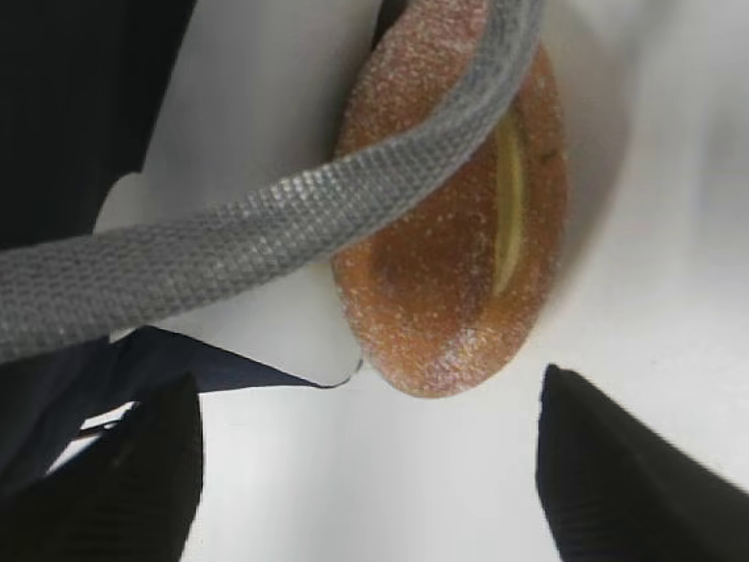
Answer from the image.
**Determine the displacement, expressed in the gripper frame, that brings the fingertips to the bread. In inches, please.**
right: 0.8 in; up: 0.2 in; forward: 1.7 in

